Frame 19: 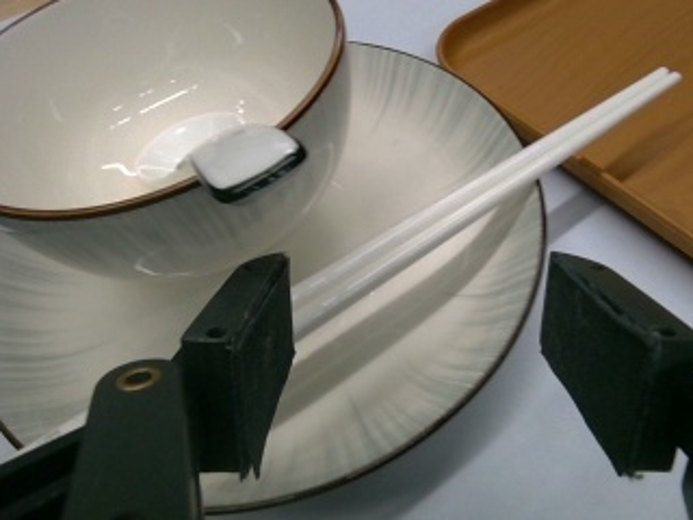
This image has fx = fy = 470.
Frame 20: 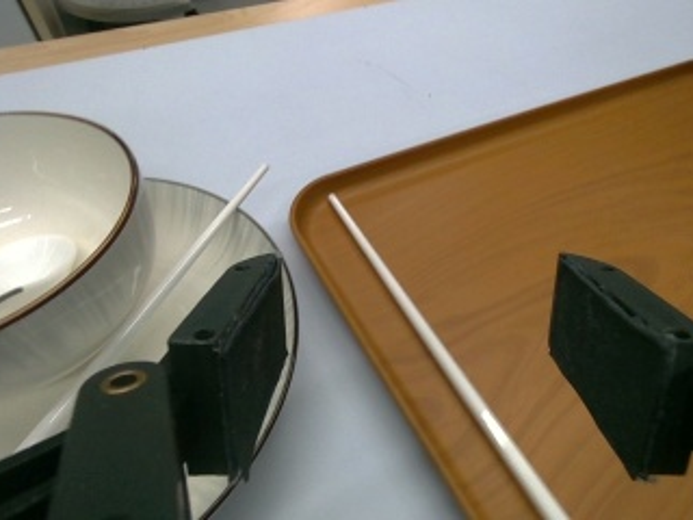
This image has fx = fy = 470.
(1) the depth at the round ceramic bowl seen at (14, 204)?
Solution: Maybe 19.6 centimeters.
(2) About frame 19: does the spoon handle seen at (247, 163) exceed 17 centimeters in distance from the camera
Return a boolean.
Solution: False
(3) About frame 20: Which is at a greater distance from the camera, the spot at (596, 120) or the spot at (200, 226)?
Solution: The spot at (596, 120), I'd say.
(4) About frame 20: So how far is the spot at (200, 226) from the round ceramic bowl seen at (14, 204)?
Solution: They're about 7.2 centimeters apart.
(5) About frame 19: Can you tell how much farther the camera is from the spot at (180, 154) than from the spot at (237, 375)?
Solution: Roughly 10.8 centimeters.
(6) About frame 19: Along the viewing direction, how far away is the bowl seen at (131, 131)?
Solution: Close to 16.9 centimeters.
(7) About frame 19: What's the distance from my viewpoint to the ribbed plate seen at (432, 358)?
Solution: Depth: 13.7 centimeters.
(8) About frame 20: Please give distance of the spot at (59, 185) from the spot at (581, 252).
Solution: 24.2 centimeters
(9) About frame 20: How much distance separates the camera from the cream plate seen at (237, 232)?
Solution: Approximately 21.7 centimeters.
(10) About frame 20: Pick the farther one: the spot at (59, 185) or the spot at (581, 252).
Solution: The farther one is the spot at (581, 252).
